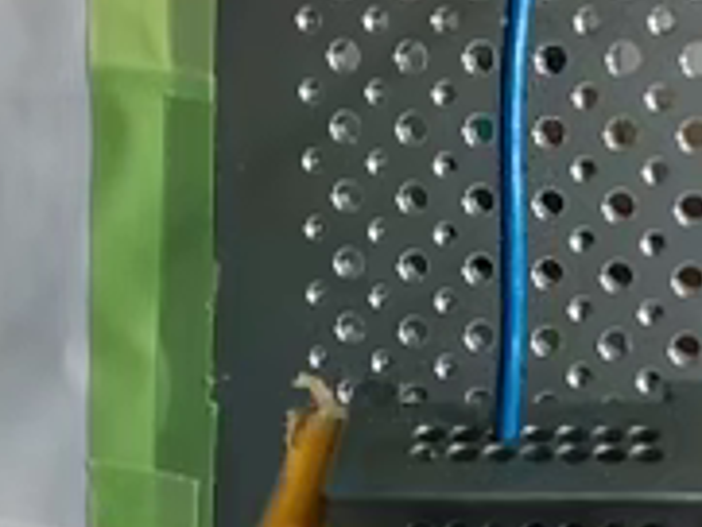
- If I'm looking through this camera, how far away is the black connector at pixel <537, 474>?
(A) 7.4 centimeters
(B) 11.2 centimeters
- B
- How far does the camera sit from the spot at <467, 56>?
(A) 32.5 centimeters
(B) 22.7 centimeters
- A
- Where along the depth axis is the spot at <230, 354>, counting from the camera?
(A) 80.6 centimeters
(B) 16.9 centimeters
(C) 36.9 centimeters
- C
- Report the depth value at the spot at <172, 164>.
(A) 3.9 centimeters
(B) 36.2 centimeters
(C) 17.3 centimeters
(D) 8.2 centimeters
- B
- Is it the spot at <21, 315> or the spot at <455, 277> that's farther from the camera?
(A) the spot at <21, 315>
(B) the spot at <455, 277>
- A
